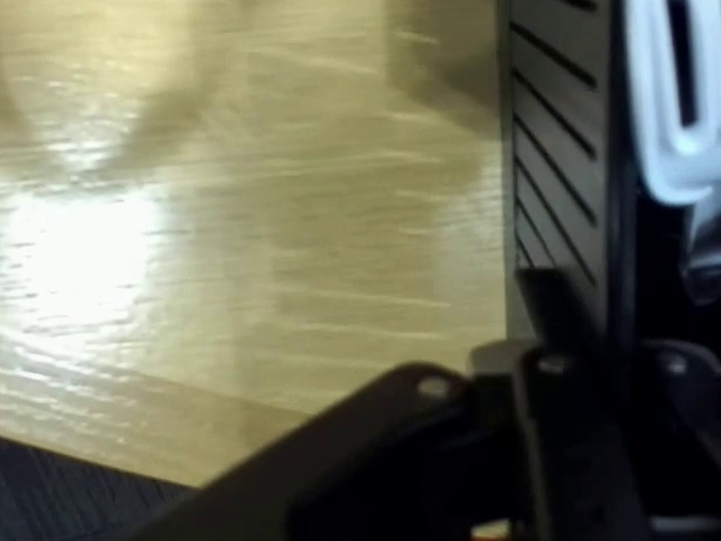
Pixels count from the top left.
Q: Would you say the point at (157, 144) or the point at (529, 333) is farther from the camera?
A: The point at (157, 144).
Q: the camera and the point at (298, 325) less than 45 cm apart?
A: Yep.
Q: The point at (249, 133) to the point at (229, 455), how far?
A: 8.8 cm.
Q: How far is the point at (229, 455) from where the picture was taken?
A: 23.8 cm.
